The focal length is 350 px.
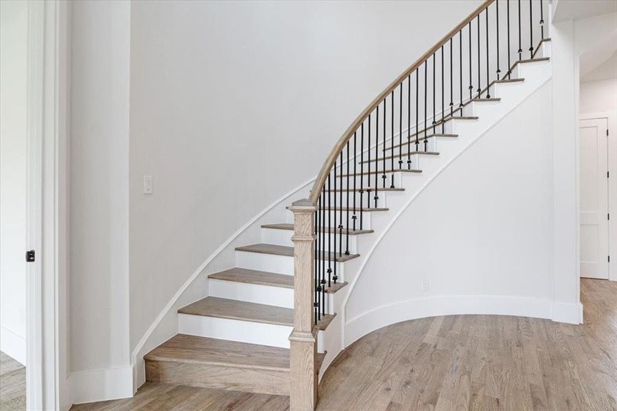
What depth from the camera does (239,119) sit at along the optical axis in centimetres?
320

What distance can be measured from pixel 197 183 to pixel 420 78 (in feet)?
11.2

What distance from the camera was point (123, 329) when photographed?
2.09 metres

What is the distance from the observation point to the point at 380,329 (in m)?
3.04

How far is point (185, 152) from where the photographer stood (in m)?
2.59

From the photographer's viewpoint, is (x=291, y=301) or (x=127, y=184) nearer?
(x=127, y=184)

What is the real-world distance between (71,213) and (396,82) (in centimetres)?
258

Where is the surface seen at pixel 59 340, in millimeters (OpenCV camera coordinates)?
(-1346, 730, 1874)

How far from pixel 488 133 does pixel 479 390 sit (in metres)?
2.32

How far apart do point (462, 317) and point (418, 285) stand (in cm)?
54

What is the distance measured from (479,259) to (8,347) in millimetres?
4092

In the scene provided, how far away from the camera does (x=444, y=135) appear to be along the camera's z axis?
334 cm

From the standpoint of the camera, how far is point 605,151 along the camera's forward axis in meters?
4.62

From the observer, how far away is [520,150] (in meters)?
3.31

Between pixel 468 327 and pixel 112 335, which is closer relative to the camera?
pixel 112 335

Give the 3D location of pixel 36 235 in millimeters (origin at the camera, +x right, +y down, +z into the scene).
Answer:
(-1429, 160, 1824)

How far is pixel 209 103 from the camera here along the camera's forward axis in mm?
2859

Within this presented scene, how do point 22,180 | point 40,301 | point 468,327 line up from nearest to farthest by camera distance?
point 40,301
point 22,180
point 468,327

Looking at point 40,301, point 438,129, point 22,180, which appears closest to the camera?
point 40,301

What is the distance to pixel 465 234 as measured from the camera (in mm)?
3406

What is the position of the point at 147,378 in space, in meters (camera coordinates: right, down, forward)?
(-1.02, 1.10, 2.20)

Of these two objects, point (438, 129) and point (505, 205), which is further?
point (438, 129)

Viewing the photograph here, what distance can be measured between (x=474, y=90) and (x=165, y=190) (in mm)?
4114
